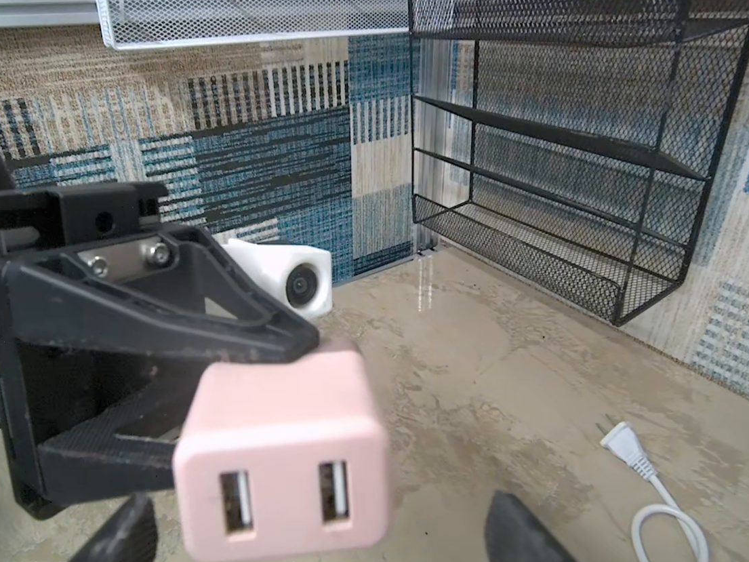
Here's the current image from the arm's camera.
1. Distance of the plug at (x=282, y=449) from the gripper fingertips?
about 2 centimetres
